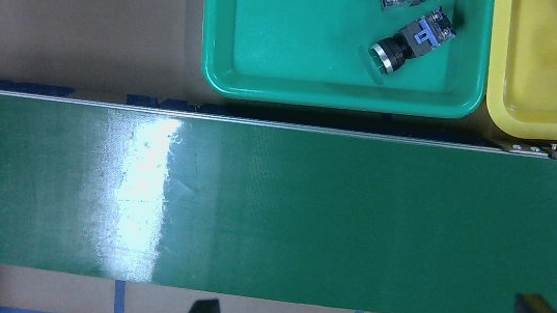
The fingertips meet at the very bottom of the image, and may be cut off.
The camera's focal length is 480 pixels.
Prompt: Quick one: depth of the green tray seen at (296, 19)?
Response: About 17.4 inches

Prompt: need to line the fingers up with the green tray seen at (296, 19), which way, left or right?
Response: Left

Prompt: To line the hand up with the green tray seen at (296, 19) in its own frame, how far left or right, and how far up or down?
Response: Left: 1.7 inches; up: 5.1 inches

